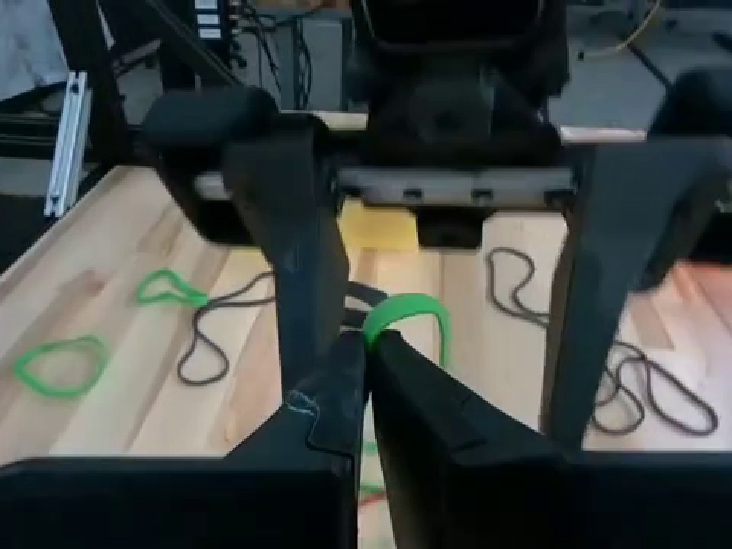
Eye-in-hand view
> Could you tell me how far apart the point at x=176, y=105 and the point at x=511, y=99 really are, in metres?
0.096 m
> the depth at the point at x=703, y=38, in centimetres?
375.8 cm
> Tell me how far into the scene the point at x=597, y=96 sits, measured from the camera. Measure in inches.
113.5 in
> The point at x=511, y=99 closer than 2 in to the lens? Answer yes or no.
no
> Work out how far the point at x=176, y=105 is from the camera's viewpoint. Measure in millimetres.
143 mm
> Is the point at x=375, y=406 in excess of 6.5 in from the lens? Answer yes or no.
no
